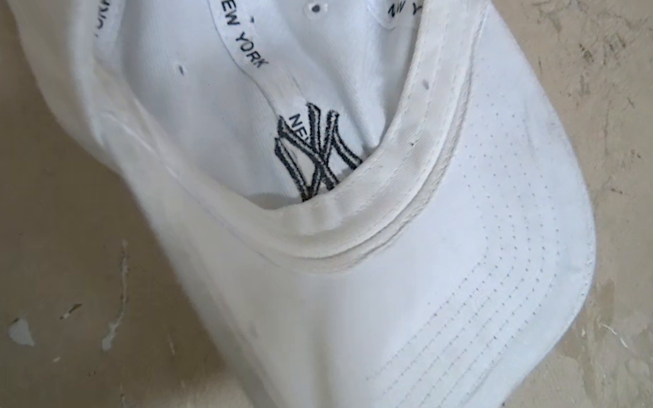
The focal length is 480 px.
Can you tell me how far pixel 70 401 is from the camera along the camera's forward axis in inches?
5.44

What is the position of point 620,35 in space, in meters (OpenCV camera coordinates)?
(0.173, -0.092, 0.268)

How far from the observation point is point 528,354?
0.19 metres

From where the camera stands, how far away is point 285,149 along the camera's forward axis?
17.1 cm

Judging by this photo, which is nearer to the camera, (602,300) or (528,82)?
(528,82)

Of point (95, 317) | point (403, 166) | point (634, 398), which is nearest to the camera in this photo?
point (95, 317)

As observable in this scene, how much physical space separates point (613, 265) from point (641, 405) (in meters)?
0.06

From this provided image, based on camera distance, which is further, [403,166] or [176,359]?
[403,166]

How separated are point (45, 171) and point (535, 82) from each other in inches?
7.08

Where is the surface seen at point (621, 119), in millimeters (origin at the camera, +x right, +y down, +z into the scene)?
(162, -43, 252)

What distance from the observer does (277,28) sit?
179 mm

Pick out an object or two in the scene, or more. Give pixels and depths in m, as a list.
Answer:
- white cotton baseball cap (290, 129): 0.173 m

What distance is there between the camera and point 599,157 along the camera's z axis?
23.9 centimetres

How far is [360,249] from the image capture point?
0.532 ft

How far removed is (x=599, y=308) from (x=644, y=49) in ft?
0.52

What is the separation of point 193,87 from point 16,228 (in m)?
0.06

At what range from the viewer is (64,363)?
0.14 m

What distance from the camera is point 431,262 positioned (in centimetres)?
17.4
